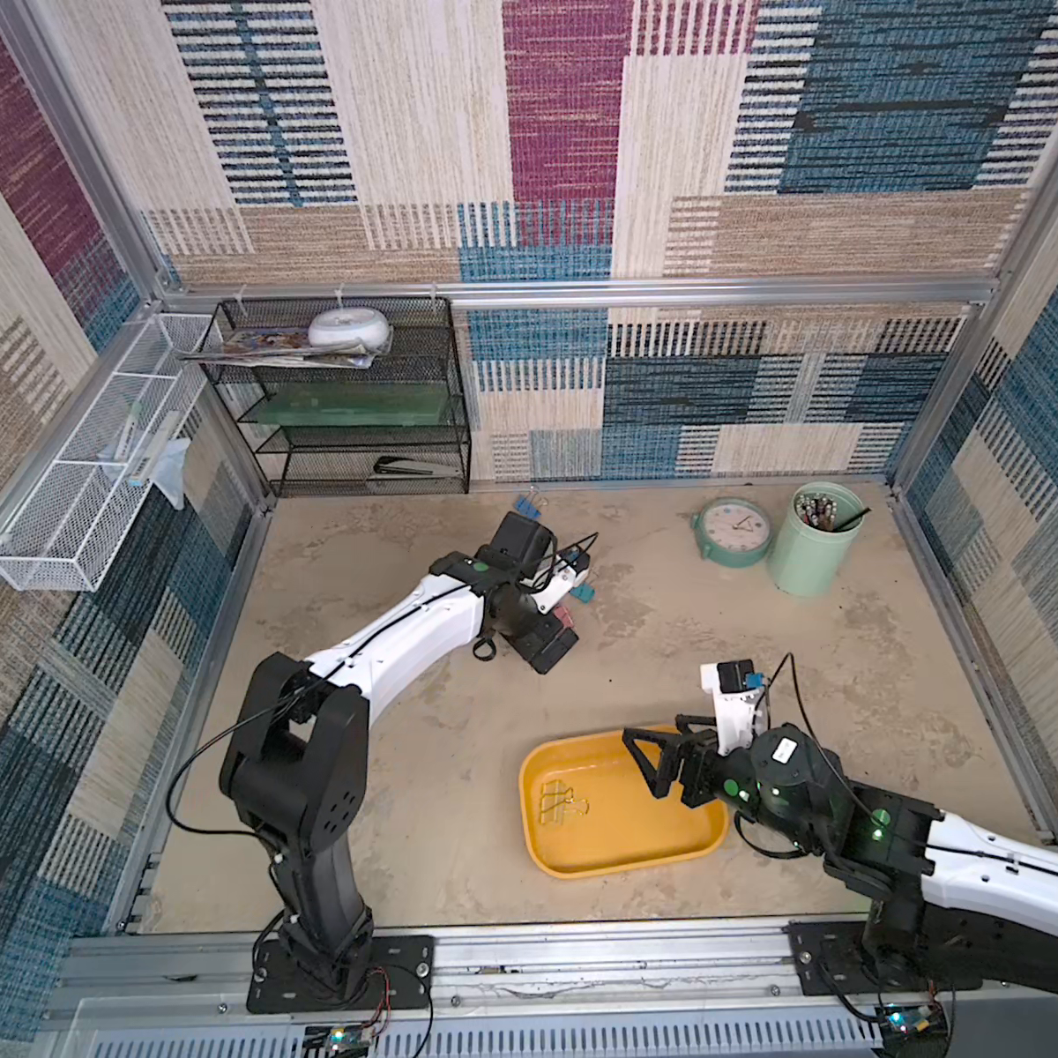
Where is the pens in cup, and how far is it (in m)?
(822, 513), 0.951 m
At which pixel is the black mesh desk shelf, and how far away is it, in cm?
(334, 397), 104.8 cm
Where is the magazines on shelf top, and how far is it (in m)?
(281, 346), 0.933 m
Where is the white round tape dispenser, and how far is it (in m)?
(340, 330), 0.908 m
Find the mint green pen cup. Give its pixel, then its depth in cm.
(809, 553), 99.0 cm
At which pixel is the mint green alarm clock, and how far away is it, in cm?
(727, 532), 112.5 cm
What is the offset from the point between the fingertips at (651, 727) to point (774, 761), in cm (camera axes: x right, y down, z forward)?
8.0, -2.0, -18.4
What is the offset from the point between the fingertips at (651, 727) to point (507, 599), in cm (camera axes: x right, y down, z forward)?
-15.7, -15.1, -7.6
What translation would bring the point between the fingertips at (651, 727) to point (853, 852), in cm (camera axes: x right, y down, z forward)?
14.6, 5.6, -18.7
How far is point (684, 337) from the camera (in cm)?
104.5
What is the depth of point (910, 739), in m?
0.920
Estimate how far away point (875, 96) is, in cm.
78.2
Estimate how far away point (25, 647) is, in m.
0.713
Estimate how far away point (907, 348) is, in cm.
106.1
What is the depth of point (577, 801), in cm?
86.4
